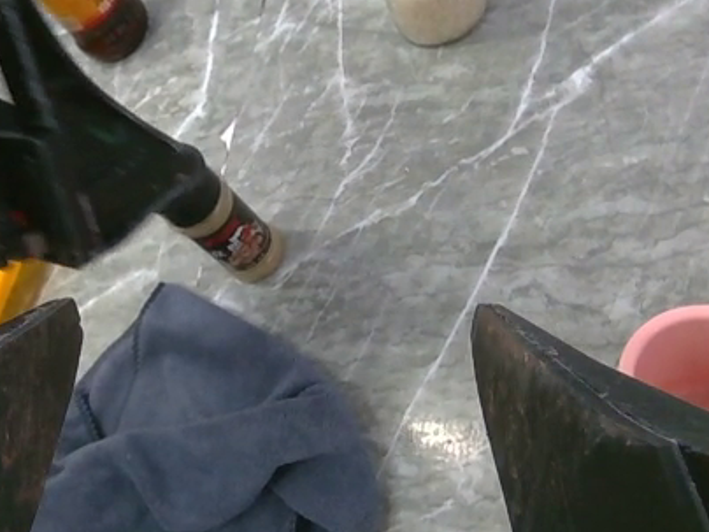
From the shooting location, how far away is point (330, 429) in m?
0.347

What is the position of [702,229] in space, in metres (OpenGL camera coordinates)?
(0.169, 0.018, -0.350)

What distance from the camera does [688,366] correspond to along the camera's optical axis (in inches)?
11.39

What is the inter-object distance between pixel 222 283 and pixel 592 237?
0.220 metres

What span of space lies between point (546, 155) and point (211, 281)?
21.7 cm

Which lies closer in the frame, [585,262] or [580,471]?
[580,471]

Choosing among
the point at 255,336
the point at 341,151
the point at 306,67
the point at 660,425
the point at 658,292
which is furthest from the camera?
the point at 306,67

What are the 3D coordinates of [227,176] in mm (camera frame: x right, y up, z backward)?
(-88, 62, -469)

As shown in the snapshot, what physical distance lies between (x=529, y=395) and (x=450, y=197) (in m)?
0.295

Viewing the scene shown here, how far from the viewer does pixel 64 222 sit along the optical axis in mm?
232

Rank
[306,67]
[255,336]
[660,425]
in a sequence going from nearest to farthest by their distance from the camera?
[660,425], [255,336], [306,67]

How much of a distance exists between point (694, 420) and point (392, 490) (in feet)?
0.924

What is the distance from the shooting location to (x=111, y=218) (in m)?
0.260

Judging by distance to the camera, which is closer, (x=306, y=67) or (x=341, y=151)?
(x=341, y=151)

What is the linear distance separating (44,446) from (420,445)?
25.4cm

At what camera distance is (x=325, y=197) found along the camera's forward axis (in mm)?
434

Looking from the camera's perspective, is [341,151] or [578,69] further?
[341,151]

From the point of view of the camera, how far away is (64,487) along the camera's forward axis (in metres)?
0.350

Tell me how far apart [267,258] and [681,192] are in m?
0.227

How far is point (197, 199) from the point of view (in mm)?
337

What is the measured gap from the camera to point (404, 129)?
432mm

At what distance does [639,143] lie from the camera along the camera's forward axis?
378mm

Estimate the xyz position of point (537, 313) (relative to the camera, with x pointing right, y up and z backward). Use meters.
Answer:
(0.093, -0.024, -0.363)
